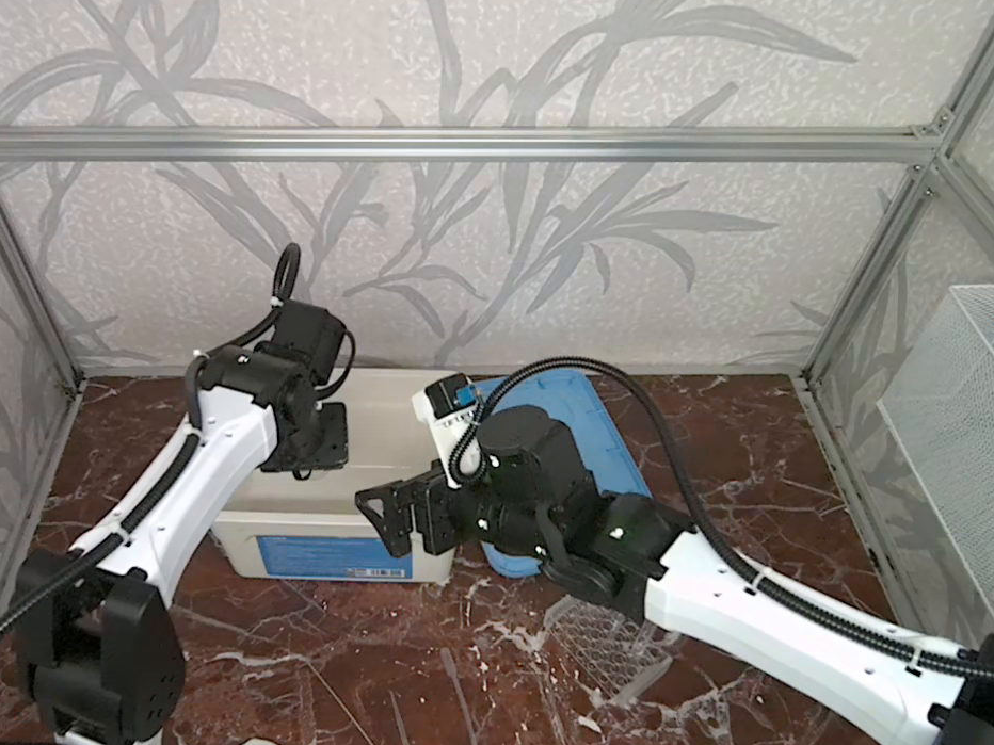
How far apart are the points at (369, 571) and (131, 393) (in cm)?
51.5
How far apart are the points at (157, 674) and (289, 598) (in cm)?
47.7
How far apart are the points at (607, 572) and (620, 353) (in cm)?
76.8
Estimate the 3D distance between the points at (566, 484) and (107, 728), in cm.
35.6
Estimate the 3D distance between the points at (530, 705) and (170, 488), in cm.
54.2
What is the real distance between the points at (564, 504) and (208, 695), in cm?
53.9
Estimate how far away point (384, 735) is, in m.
0.879
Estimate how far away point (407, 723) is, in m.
0.884
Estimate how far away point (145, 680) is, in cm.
50.2
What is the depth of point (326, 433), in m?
0.812
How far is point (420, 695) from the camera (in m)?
0.908
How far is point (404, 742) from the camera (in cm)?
87.2
